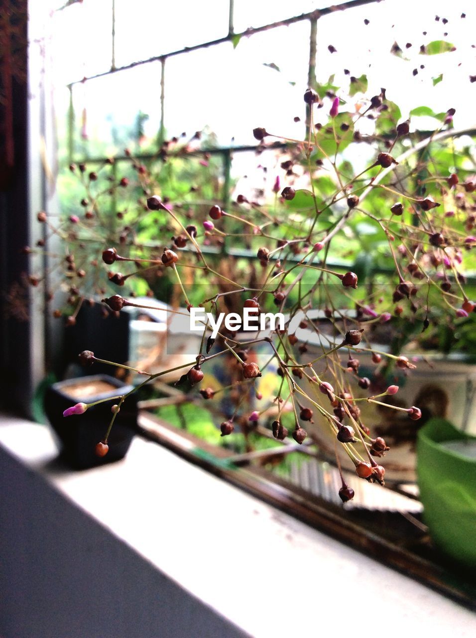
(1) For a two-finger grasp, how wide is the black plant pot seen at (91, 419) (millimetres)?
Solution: The black plant pot seen at (91, 419) is roughly 80 millimetres across.
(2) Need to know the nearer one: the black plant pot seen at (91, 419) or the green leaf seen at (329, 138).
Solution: Between the black plant pot seen at (91, 419) and the green leaf seen at (329, 138), the lens is nearest to the green leaf.
